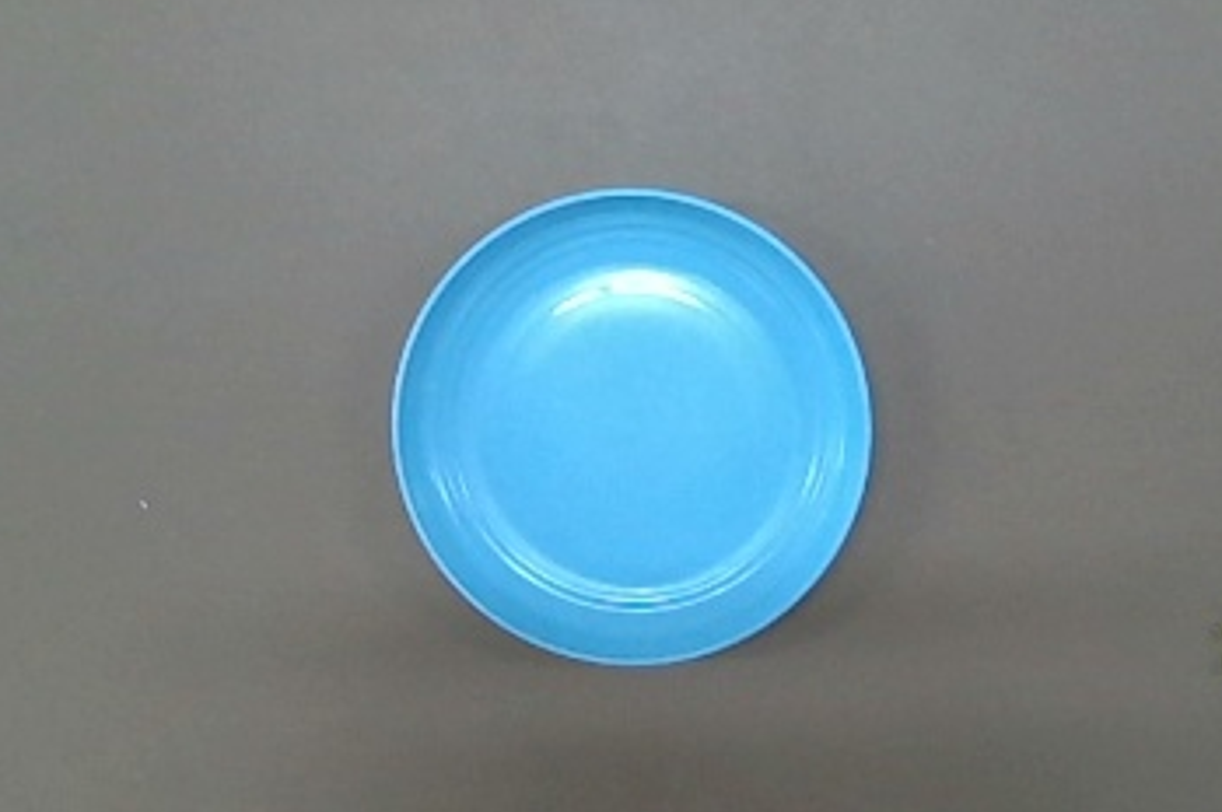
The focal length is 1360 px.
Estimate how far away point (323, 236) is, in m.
0.58
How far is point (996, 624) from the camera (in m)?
0.58
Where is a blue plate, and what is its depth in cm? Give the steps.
Location: (628, 400)
Endpoints: (393, 427), (870, 427)
Size in the image = 870 − 393 = 477 px
True size ≈ 19.6 cm
Distance from the camera = focal length × true size ÷ size in the image = 1360 × 19.6 ÷ 477 = 55.9 cm
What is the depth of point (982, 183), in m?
0.57
